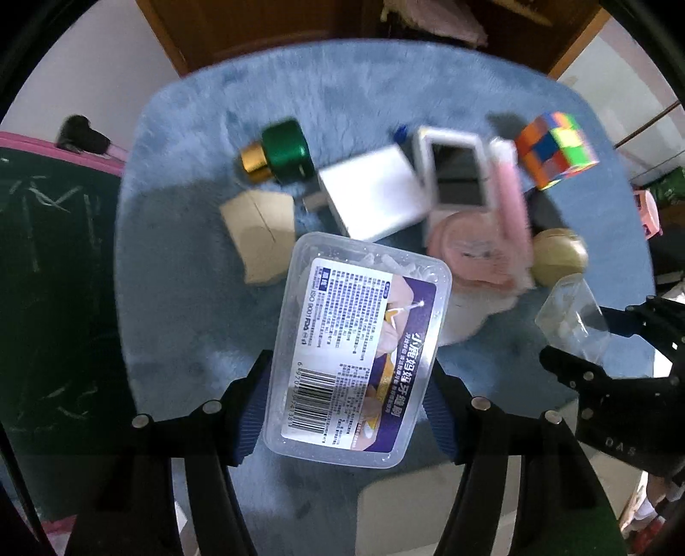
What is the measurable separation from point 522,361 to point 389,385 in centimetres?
13.8

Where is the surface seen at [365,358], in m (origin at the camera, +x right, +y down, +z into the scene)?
(0.008, 0.025, 0.087)

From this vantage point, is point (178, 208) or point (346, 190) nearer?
point (346, 190)

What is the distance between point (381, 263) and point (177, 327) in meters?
0.147

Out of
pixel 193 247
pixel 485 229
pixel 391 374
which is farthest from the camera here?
pixel 193 247

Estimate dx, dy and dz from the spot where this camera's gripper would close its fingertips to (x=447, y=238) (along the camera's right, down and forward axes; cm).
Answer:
(5.7, -6.1, 0.4)

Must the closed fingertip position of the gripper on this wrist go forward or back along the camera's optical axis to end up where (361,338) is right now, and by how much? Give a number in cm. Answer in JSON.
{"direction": "back", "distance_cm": 4.4}

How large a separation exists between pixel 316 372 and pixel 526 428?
0.247 feet

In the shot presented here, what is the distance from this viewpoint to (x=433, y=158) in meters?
0.148

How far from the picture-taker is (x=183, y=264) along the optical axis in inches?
6.19

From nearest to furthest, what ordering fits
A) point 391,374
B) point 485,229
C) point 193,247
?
point 391,374 → point 485,229 → point 193,247

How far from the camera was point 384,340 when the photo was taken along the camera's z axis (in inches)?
3.44

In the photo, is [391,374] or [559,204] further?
[559,204]

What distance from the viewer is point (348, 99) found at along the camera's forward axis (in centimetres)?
17.2

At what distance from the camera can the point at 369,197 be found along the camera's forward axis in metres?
0.138

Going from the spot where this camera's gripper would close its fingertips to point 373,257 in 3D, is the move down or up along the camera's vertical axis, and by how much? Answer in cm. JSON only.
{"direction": "up", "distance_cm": 4.4}

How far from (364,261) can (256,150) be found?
0.375ft

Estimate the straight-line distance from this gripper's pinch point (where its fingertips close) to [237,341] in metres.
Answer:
0.071

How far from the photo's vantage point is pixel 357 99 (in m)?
0.173

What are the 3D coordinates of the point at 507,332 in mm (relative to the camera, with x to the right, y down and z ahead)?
(116, 33, 159)

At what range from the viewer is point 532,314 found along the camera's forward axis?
0.529 ft

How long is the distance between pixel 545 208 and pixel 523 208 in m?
0.034

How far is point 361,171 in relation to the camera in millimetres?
140

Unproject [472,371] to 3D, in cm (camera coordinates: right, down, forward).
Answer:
(8.8, 5.8, 15.7)

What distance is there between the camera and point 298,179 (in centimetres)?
15.9

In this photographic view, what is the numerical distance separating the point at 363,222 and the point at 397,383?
0.085 m

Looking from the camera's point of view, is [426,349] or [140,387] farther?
[140,387]
